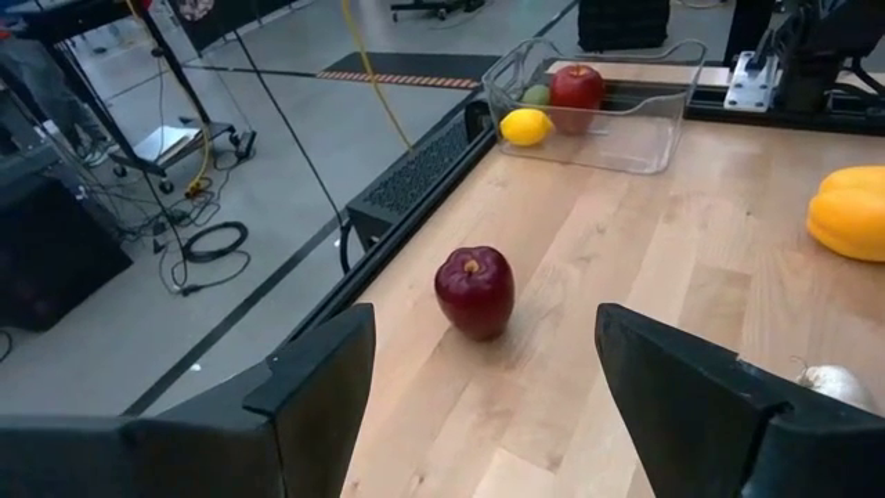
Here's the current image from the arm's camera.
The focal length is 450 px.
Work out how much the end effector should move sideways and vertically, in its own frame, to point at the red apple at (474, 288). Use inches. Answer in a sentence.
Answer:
It's 0.5 inches right and 3.8 inches down in the gripper's frame.
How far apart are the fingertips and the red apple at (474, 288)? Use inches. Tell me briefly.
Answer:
Something like 10.2 inches.
